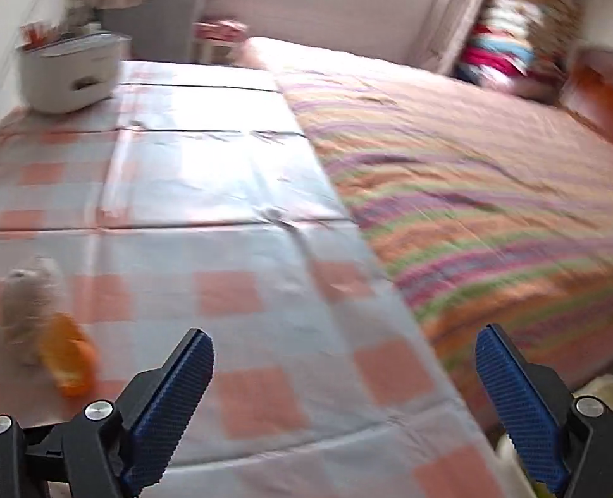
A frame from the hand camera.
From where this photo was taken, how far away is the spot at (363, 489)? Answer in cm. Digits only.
22.0
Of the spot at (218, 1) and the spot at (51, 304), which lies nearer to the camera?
spot at (51, 304)
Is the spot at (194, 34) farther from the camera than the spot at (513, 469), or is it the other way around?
spot at (194, 34)
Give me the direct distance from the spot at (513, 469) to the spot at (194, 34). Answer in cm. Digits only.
229.0
